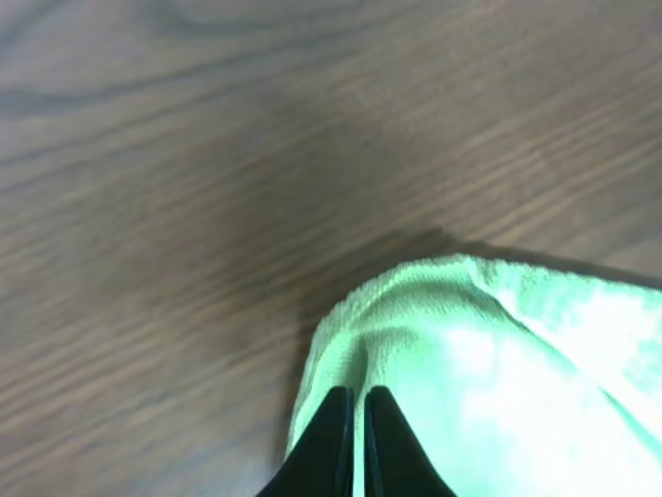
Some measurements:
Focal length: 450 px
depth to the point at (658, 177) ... 7.7 inches
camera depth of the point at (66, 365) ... 6.9 inches
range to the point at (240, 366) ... 6.9 inches
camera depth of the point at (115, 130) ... 7.7 inches
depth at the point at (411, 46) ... 8.2 inches
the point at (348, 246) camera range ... 7.4 inches
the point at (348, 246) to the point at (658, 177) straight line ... 5.8 inches
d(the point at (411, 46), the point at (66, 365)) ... 7.8 inches
